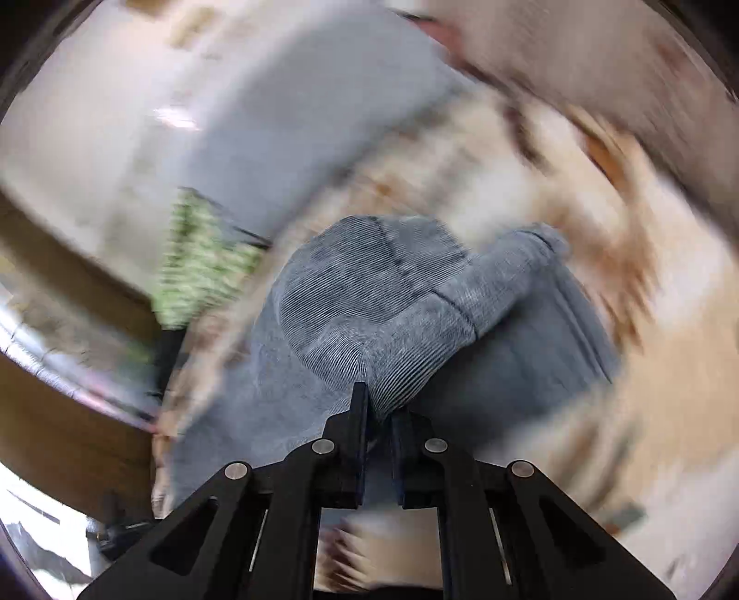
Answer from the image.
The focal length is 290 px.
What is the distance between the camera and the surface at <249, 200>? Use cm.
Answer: 51.5
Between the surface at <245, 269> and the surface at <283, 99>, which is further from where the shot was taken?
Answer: surface at <245, 269>
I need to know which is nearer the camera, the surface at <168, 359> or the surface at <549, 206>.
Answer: surface at <549, 206>
